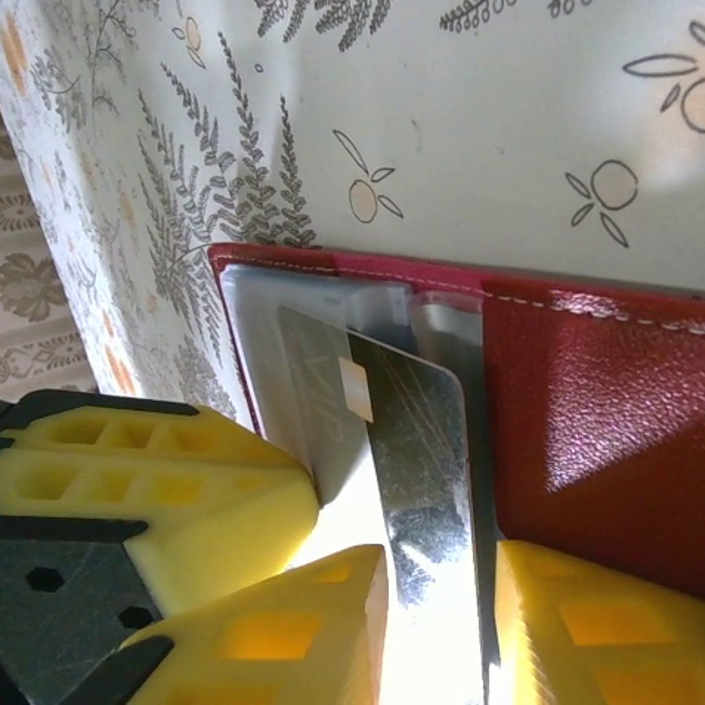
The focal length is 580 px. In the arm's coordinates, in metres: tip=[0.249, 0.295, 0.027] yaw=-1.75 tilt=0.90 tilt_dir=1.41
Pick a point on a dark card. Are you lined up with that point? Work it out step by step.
Dark card: pixel (408, 441)
Going straight down, the gripper lands at: (470, 551)
Gap right in the image ≈ -0.015 m
Gap up in the image ≈ 0.016 m
Image right, in the arm's axes = (cos(yaw), sin(yaw)) = (cos(-1.75), sin(-1.75)) = (-0.178, -0.984)
Image up, in the arm's axes = (-sin(yaw), cos(yaw)) = (0.984, -0.178)
Move = gap right × image right + gap up × image up = -0.015 × (-0.178, -0.984) + 0.016 × (0.984, -0.178) = (0.018, 0.012) m
New position = tip + move = (0.249, 0.295) + (0.018, 0.012) = (0.267, 0.307) m
Length of the move = √(0.018² + 0.012²) = 0.022 m
Lined up (within 0.02 m)? 0.022 ≥ 0.02, so no
